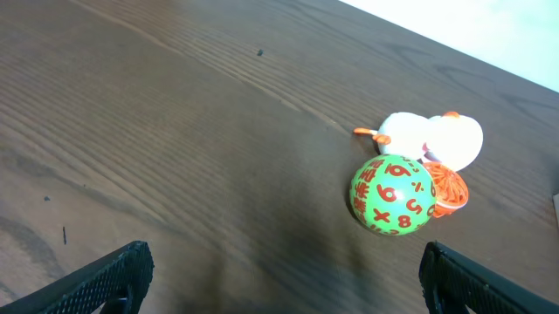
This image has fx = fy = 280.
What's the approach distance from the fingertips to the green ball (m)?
About 0.099 m.

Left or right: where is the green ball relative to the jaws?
Right.

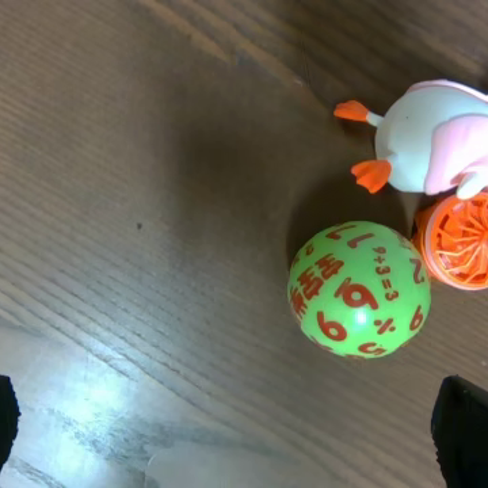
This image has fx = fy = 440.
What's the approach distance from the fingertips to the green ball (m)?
About 0.089 m.

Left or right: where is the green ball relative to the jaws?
Right.

